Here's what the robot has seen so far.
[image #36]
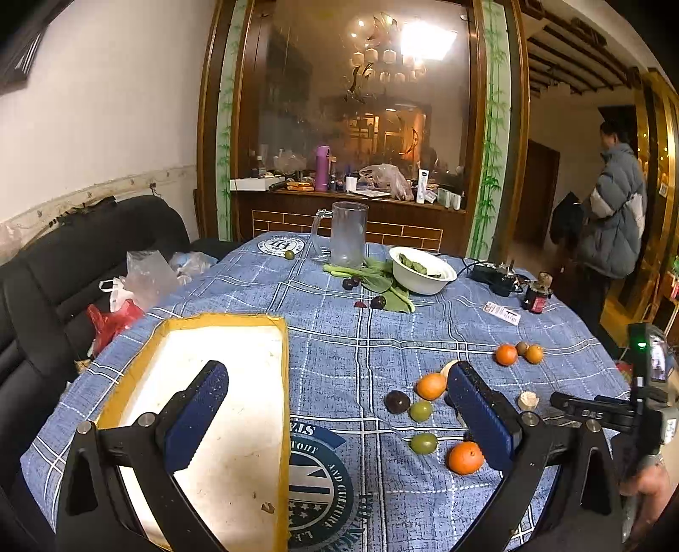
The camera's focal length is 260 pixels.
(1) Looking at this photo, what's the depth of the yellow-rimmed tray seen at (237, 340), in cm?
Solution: Roughly 33.0 cm
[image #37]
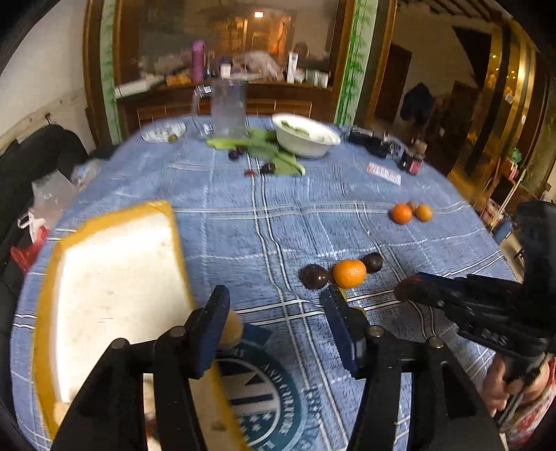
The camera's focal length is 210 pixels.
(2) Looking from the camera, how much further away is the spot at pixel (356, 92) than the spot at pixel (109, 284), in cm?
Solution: Roughly 88.1 cm
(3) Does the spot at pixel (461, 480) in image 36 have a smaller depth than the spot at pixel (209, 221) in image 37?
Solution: Yep
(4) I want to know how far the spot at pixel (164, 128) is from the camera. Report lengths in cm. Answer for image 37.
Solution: Roughly 48.1 cm
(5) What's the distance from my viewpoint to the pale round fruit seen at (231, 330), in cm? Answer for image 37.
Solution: Roughly 15.8 cm
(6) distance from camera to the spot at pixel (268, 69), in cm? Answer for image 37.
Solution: Roughly 83.6 cm
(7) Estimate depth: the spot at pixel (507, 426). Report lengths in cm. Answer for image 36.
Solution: Roughly 6.0 cm
